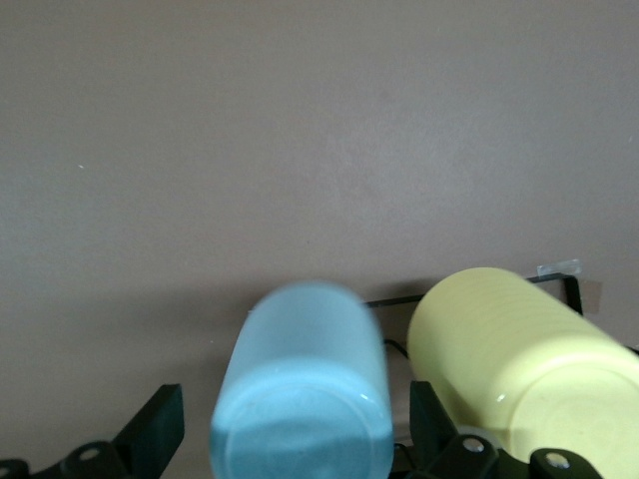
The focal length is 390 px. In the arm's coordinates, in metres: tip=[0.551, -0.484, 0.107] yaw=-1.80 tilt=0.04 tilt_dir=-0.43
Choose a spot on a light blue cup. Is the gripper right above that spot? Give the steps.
Light blue cup: pixel (301, 384)
Spot straight below the gripper: (298, 390)
Error right in the image ≈ 0.003 m
Error up in the image ≈ 0.018 m
Image right, in the arm's axes = (cos(yaw), sin(yaw)) = (cos(-1.80), sin(-1.80)) = (-0.227, -0.974)
Image up, in the arm's axes = (-sin(yaw), cos(yaw)) = (0.974, -0.227)
Move = error right × image right + error up × image up = 0.003 × (-0.227, -0.974) + 0.018 × (0.974, -0.227) = (0.017, -0.007) m
Target = tip + move = (0.551, -0.484) + (0.017, -0.007) = (0.568, -0.491) m
Distance to move = √(0.017² + (-0.007)²) = 0.018 m
Lined up (within 0.02 m)? 0.018 < 0.02, so yes
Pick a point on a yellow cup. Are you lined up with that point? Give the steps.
Yellow cup: pixel (520, 360)
Spot straight below the gripper: (298, 390)
Error right in the image ≈ 0.075 m
Error up in the image ≈ 0.025 m
Image right, in the arm's axes = (cos(yaw), sin(yaw)) = (cos(-1.80), sin(-1.80)) = (-0.227, -0.974)
Image up, in the arm's axes = (-sin(yaw), cos(yaw)) = (0.974, -0.227)
Move = error right × image right + error up × image up = 0.075 × (-0.227, -0.974) + 0.025 × (0.974, -0.227) = (0.007, -0.079) m
Target = tip + move = (0.551, -0.484) + (0.007, -0.079) = (0.558, -0.563) m
Distance to move = √(0.007² + (-0.079)²) = 0.079 m
Lined up (within 0.02 m)? 0.079 ≥ 0.02, so no
